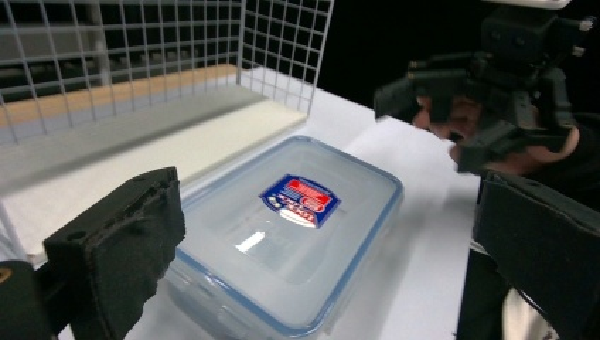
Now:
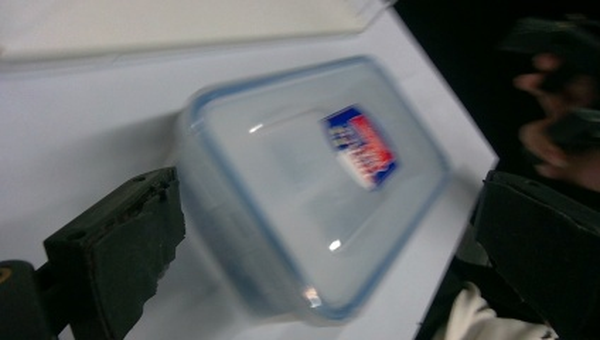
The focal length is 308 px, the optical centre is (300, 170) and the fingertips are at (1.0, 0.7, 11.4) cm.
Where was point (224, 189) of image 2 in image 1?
[189, 271]
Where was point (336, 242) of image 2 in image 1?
[293, 276]
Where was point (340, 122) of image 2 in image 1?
[278, 190]
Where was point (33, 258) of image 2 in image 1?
out of view
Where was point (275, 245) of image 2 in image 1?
[237, 296]
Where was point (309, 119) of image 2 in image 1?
[251, 198]
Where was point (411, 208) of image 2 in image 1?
[365, 226]
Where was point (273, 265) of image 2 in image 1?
[243, 312]
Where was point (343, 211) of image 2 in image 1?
[294, 252]
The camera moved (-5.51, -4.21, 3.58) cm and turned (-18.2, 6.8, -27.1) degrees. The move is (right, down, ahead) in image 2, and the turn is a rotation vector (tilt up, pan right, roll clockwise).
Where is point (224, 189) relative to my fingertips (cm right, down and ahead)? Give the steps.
Match in image 1: (189, 271)
Lens distortion: small
Without the rotation = (189, 271) rotated by (18.2, -6.8, 27.1) degrees = (137, 105)
Disparity in x = 137 - 224 = -87 px
Pixels from centre = 137 - 300 = -163 px
Depth = (focal length * move right - pixels from centre * move ahead) / disparity = (308 * (-5.51) - (-163) * 3.58) / (-87) = (-1697.08 - (-583.54)) / (-87) = -1113.54 / (-87) = 12.8 cm
Right of the camera = (x - centre x) * depth / focal length = (224 - 300) * 12.8 / 308 = -3.2 cm
Down from the camera = (y - centre y) * depth / focal length = (189 - 170) * 12.8 / 308 = 0.8 cm
Offset = (right, down, depth) - fingertips = (-3.2, 0.8, 12.8) - (1.0, 0.7, 11.4) = (-4.2, 0.1, 1.4) cm
Between the fingers? maybe
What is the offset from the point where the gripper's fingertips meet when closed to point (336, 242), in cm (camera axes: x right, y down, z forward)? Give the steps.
Match in image 1: (293, 276)
Lens distortion: small
Without the rotation = (293, 276) rotated by (18.2, -6.8, 27.1) degrees = (235, 156)
Disparity in x = 235 - 336 = -101 px
Pixels from centre = 235 - 300 = -65 px
Depth = (focal length * move right - pixels from centre * move ahead) / disparity = (308 * (-5.51) - (-65) * 3.58) / (-101) = (-1697.08 - (-232.7)) / (-101) = -1464.38 / (-101) = 14.5 cm
Right of the camera = (x - centre x) * depth / focal length = (336 - 300) * 14.5 / 308 = 1.7 cm
Down from the camera = (y - centre y) * depth / focal length = (242 - 170) * 14.5 / 308 = 3.4 cm
Offset = (right, down, depth) - fingertips = (1.7, 3.4, 14.5) - (1.0, 0.7, 11.4) = (0.7, 2.7, 3.1) cm
Between the fingers? no
